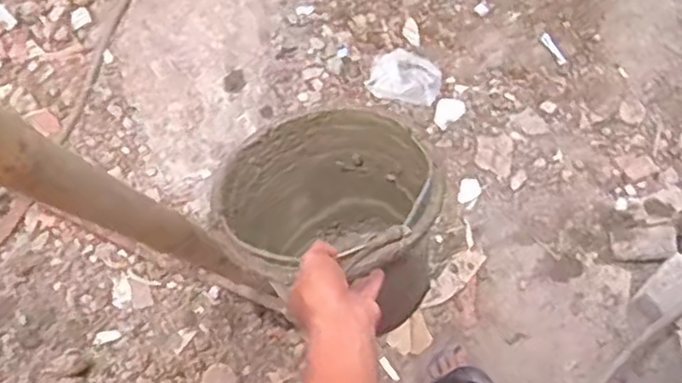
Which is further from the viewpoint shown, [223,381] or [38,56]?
[38,56]

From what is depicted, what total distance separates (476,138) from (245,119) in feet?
1.92

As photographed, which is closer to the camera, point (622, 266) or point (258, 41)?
point (622, 266)

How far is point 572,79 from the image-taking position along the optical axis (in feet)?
5.56

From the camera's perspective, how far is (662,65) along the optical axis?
64.08 inches

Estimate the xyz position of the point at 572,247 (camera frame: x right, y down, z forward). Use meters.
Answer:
(0.540, 0.130, 1.548)

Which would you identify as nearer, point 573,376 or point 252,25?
point 573,376

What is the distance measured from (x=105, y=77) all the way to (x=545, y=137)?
115.5cm

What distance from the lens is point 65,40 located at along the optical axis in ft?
6.26

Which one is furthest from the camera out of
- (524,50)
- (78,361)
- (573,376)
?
(524,50)

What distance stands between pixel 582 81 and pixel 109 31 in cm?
125.5

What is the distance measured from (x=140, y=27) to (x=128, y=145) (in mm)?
336

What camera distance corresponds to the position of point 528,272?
5.053ft

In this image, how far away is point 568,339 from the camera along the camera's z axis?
1458 mm

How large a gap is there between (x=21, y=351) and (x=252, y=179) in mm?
962

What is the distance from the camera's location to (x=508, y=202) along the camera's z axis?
1.62 metres

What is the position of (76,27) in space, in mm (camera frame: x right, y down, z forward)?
(-719, -448, 1915)

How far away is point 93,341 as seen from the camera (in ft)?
5.24

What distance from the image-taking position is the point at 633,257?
1519 mm

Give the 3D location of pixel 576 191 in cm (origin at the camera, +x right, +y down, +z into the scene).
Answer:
(57.1, -0.1, 161.0)

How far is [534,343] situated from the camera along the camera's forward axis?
1.46 meters

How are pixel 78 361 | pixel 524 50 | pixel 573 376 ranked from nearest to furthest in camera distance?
pixel 573 376 < pixel 78 361 < pixel 524 50

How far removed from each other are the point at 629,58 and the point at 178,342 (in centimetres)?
128.5
